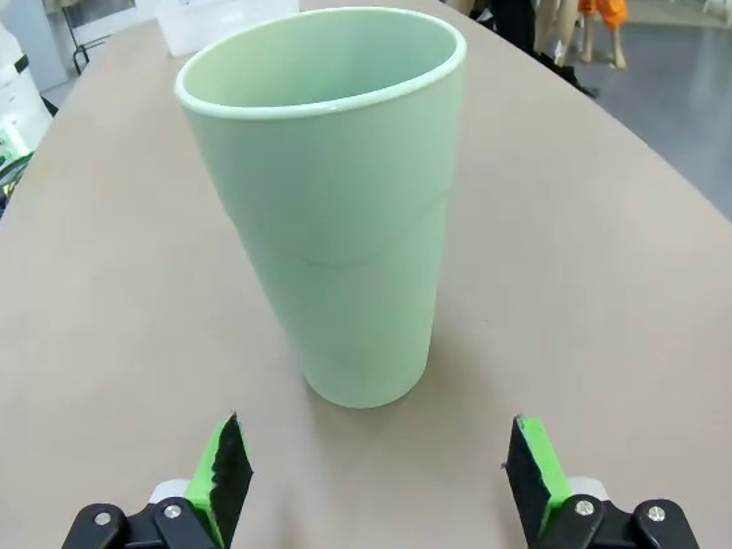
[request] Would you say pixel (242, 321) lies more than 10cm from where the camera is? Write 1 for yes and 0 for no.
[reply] 1
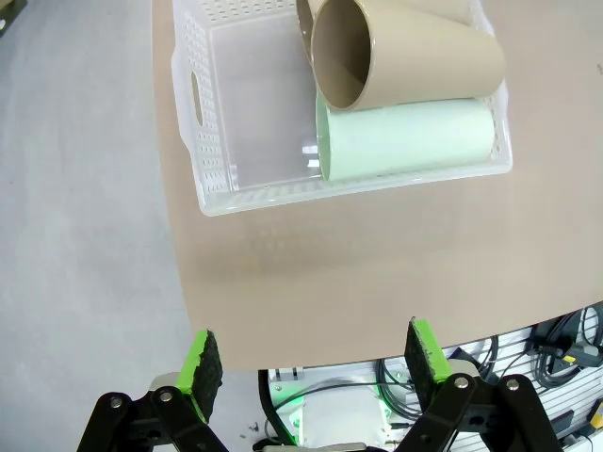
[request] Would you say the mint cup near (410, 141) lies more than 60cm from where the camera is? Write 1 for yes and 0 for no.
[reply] 0
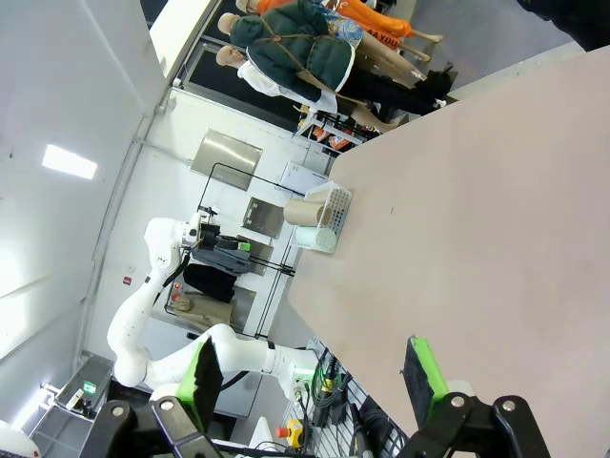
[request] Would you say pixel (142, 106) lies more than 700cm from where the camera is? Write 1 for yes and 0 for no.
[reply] 0
